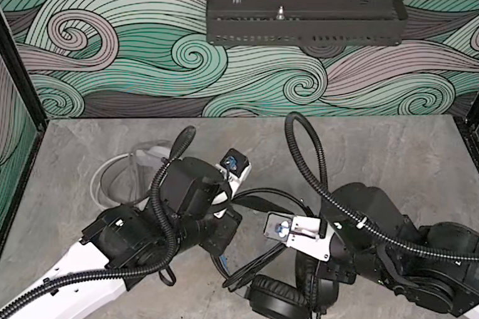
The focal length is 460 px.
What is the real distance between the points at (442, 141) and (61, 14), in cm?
101.3
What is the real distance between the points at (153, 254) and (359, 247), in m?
0.223
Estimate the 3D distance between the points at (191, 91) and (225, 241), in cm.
65.2
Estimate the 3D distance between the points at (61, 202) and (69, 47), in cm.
37.9
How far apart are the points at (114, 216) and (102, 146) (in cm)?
72.4
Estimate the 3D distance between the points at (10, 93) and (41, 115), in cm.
11.8
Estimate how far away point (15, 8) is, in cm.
103.6
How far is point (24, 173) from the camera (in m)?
1.191
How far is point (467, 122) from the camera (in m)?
1.291
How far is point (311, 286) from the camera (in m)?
0.654
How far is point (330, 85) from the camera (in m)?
1.218
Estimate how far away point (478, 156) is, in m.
1.234
